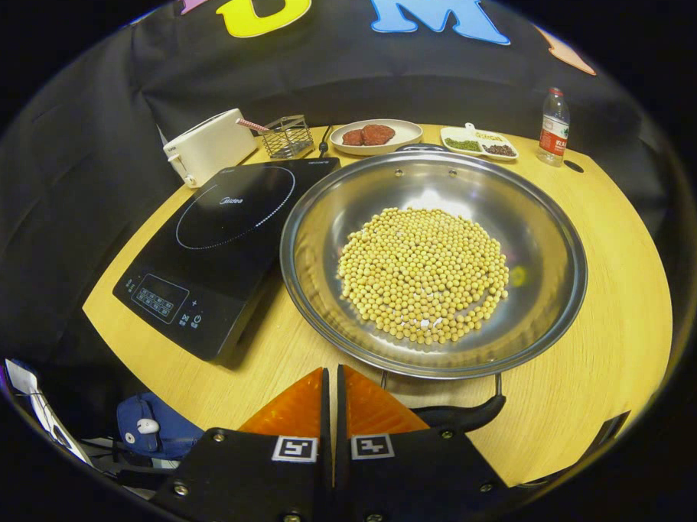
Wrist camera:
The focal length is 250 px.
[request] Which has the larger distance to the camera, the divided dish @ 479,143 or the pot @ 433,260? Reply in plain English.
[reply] The divided dish is further.
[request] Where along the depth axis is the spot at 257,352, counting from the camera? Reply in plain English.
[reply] The camera is 22.0 cm from the spot at 257,352.
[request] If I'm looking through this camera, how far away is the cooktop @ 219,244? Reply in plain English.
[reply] About 26.4 cm.
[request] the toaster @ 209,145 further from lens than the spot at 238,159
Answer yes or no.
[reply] No.
